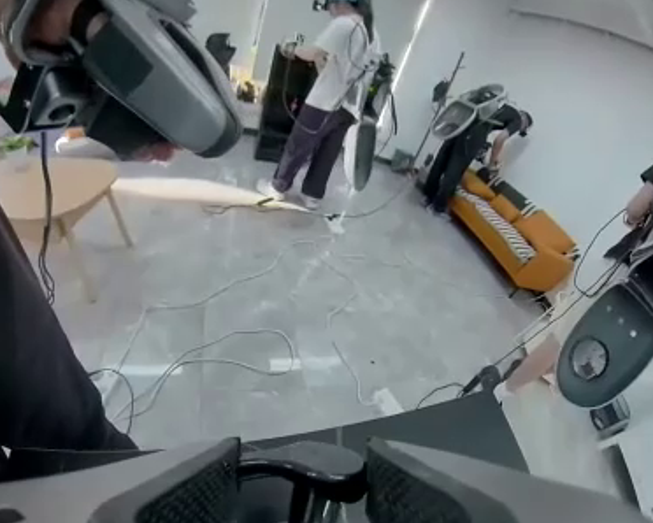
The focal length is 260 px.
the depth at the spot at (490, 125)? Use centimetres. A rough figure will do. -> Approx. 244 centimetres
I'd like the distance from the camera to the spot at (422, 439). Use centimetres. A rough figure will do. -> Approx. 20 centimetres
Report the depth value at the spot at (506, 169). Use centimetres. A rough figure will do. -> Approx. 273 centimetres
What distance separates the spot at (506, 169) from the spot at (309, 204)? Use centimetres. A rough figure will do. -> Approx. 234 centimetres
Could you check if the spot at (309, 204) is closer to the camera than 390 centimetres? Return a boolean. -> True
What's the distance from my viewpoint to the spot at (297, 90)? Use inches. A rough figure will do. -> Approx. 84 inches
